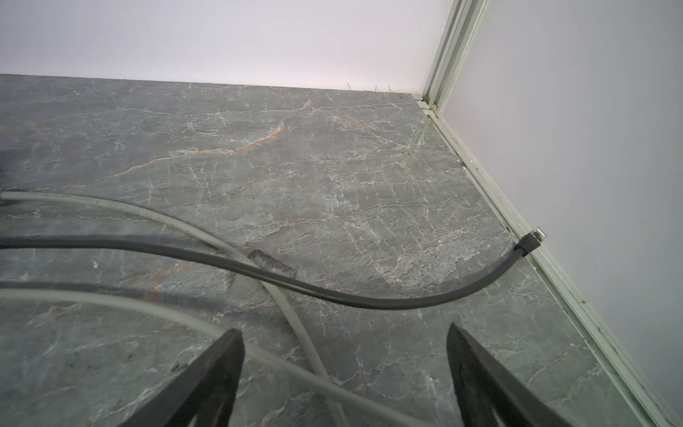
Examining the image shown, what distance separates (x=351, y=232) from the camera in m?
0.21

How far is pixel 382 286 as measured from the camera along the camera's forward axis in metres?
0.18

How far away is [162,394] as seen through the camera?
62mm

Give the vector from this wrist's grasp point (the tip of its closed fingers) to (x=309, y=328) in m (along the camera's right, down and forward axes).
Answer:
(-0.023, 0.027, 0.066)

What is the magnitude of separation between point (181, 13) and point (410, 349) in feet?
1.49

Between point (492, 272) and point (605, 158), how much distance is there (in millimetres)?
144

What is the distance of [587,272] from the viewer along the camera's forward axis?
0.22m

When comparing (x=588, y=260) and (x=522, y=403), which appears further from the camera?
(x=588, y=260)

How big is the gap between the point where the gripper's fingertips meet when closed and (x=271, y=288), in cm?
9.3

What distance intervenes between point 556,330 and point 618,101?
7.56 inches

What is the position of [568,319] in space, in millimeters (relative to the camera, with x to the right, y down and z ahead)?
(175, 84, 187)

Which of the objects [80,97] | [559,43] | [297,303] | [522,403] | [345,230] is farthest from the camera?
[80,97]

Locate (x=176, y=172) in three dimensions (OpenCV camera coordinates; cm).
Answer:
(-16.5, -3.1, 23.4)

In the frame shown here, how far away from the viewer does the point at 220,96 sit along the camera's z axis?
330mm

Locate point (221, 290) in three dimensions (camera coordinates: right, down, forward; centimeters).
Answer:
(-8.7, 5.6, 16.9)

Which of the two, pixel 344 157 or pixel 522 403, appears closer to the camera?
pixel 522 403

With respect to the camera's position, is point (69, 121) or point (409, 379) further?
point (69, 121)

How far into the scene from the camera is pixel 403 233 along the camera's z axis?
0.722 ft

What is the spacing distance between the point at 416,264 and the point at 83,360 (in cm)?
22.0

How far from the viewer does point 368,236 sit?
213 millimetres

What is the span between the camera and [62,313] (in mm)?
149

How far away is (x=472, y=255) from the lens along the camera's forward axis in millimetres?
215

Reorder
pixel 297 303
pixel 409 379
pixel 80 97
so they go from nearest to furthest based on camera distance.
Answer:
pixel 409 379, pixel 297 303, pixel 80 97

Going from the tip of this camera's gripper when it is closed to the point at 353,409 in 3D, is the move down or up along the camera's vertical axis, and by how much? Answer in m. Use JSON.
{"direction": "down", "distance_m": 0.058}

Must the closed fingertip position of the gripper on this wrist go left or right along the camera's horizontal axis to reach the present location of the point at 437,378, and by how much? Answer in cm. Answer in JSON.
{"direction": "right", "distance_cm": 5.9}

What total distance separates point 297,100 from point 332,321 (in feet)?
0.96

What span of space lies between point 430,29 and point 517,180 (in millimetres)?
270
